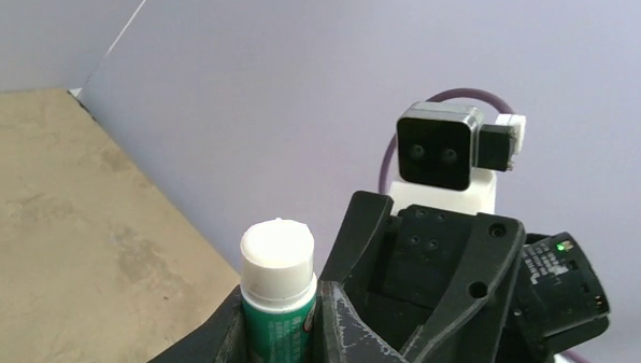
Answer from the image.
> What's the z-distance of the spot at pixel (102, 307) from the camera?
52.4 cm.
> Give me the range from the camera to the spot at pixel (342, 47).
67.1 cm.
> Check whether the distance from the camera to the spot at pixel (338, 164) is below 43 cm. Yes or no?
No.
